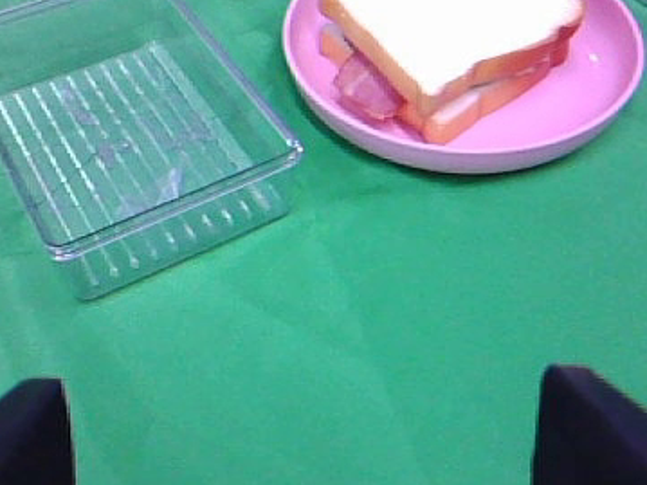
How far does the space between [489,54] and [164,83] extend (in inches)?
7.72

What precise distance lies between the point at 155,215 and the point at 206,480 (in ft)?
0.403

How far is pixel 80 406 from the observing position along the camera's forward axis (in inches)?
15.88

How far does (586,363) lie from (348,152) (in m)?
0.174

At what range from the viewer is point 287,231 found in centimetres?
46.9

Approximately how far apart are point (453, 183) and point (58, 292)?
0.714ft

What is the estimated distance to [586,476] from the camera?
0.105 m

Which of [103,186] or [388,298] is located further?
[103,186]

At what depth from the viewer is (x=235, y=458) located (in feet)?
1.274

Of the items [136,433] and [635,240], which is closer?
[136,433]

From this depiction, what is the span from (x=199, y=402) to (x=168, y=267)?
80mm

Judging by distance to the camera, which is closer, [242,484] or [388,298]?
[242,484]

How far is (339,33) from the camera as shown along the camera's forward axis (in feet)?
1.752

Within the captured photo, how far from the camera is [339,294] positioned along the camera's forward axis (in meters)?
0.443

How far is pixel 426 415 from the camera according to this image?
15.83 inches

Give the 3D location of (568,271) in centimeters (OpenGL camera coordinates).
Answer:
(12.3, -1.4, -45.4)

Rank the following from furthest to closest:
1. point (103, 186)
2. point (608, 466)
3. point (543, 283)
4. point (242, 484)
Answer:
point (103, 186) > point (543, 283) > point (242, 484) > point (608, 466)

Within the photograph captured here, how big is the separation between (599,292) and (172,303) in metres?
0.211

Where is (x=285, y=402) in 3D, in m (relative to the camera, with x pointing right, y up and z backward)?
(-0.017, -0.072, -0.405)

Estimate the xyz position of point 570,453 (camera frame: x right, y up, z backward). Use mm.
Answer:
(30, -25, -110)

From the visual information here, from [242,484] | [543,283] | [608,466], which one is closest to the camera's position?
[608,466]

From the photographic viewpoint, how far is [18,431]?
10.0cm

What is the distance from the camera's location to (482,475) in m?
0.386
